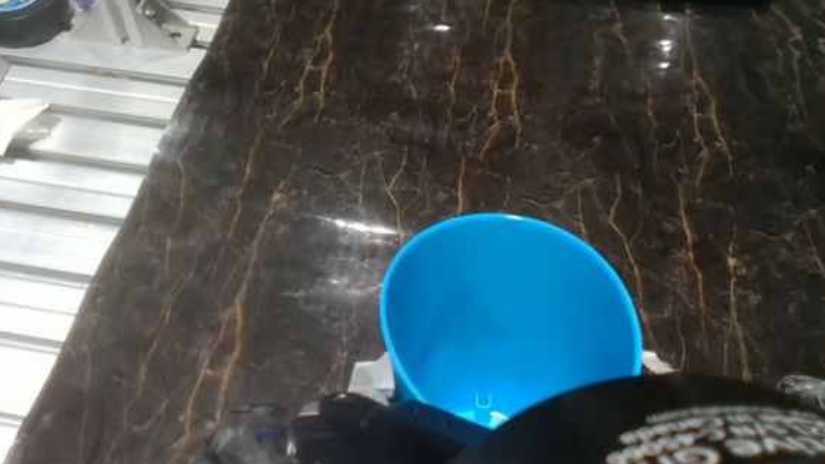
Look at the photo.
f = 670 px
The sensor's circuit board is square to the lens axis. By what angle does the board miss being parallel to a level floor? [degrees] 36 deg
